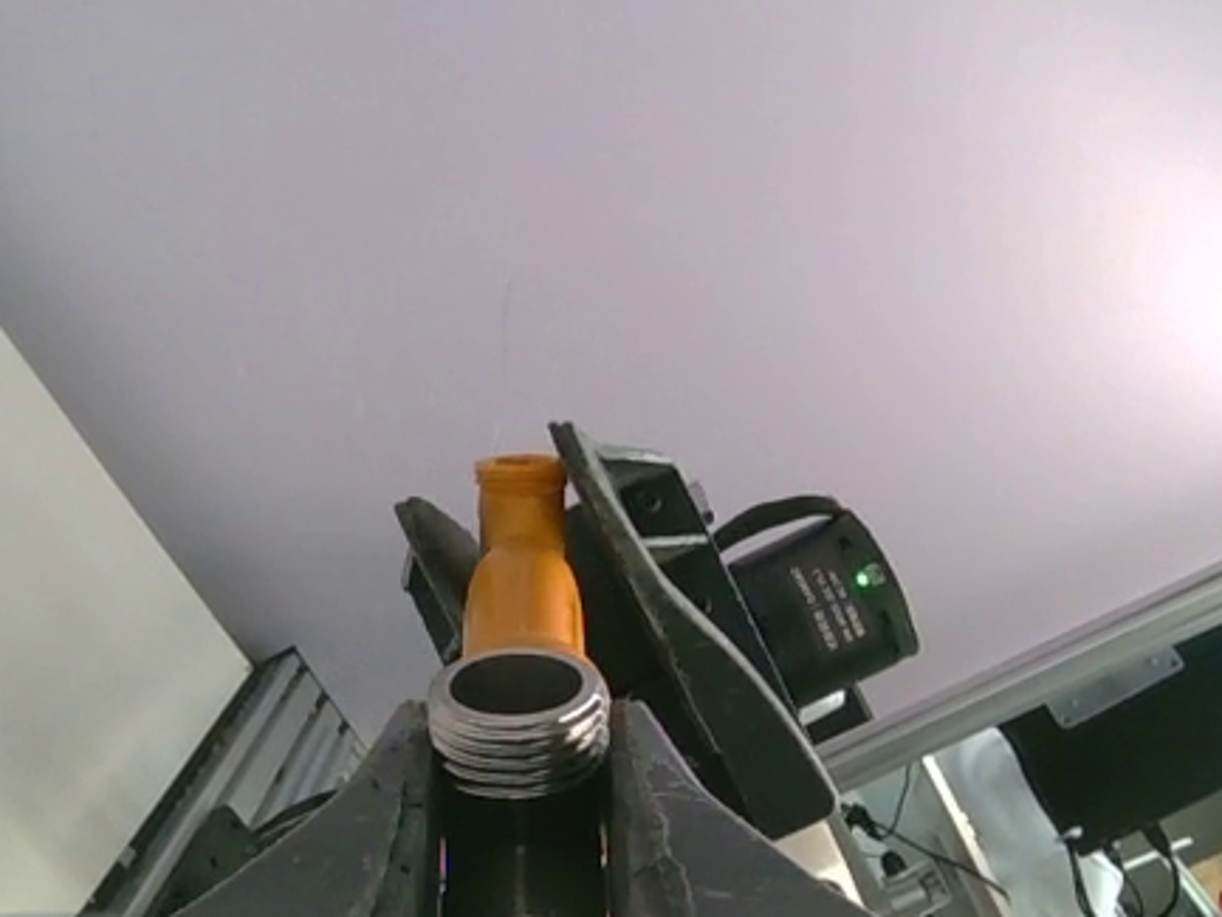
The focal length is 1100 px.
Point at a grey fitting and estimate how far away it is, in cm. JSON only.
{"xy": [520, 715], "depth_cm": 12.7}
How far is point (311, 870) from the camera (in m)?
0.089
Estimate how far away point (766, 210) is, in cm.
74.6
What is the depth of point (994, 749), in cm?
96.3
